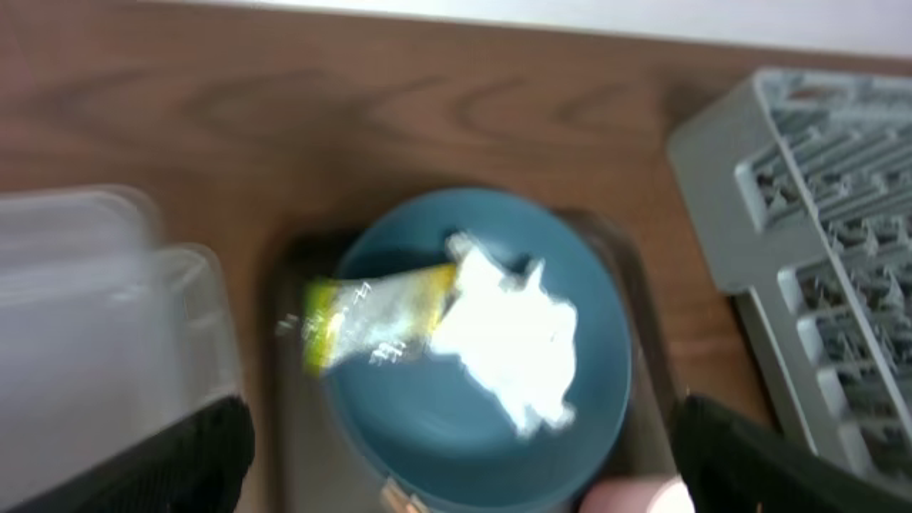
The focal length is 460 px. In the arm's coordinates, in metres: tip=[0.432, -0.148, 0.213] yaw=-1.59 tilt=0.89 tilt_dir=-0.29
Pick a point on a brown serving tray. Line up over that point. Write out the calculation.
Brown serving tray: pixel (328, 483)
Spot straight below the gripper: (354, 434)
Gap right in the picture ≈ -0.007 m
Gap up in the picture ≈ -0.027 m
Picture right, in the arm's axes = (cos(yaw), sin(yaw)) = (cos(-1.59), sin(-1.59)) = (-0.019, -1.000)
Picture up, in the arm's axes = (-sin(yaw), cos(yaw)) = (1.000, -0.019)
Move = gap right · picture right + gap up · picture up = -0.007 · (-0.019, -1.000) + (-0.027) · (1.000, -0.019) = (-0.027, 0.008) m
Goal = tip + move = (0.432, -0.148) + (-0.027, 0.008) = (0.405, -0.140) m
Distance to move = √((-0.027)² + 0.008²) = 0.028 m
Lined up before moving (within 0.02 m)? 0.028 ≥ 0.02, so no
